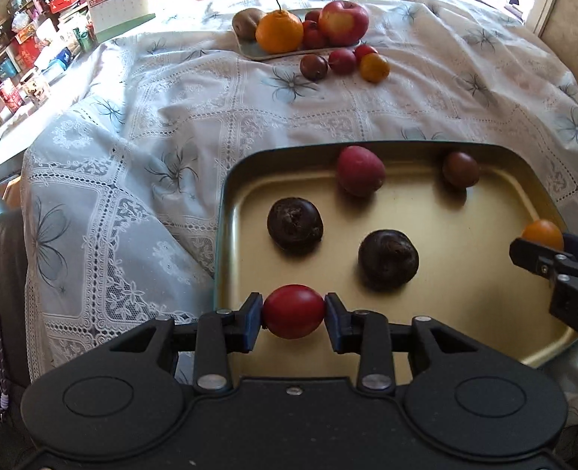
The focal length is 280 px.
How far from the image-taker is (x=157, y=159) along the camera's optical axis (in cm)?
25.9

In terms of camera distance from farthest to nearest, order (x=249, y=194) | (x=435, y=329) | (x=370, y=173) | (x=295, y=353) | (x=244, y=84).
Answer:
(x=244, y=84) > (x=249, y=194) > (x=370, y=173) > (x=295, y=353) > (x=435, y=329)

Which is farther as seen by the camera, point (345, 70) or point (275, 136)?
point (345, 70)

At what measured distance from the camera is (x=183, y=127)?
10.58 inches

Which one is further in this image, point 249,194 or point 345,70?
point 345,70

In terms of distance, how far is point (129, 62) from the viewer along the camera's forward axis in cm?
45.1

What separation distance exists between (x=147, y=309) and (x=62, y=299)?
7.2 centimetres

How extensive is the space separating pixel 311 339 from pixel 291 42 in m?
0.372

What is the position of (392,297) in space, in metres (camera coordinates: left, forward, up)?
(-0.078, 0.196, -0.047)

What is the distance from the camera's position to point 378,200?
23.4 cm

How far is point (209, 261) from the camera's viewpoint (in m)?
0.215

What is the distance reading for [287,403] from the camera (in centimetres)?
5.4

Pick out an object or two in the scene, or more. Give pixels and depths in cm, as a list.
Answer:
- gold tray (510, 185): 23.3 cm
- small plate (252, 52): 34.6 cm
- red fruit (293, 316): 13.5 cm

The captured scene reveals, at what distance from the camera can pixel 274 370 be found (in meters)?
0.178

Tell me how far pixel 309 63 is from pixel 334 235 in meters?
0.228

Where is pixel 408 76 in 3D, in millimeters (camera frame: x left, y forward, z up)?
(-156, 300, 209)

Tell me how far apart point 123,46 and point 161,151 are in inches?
18.75

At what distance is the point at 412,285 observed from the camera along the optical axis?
0.198 m
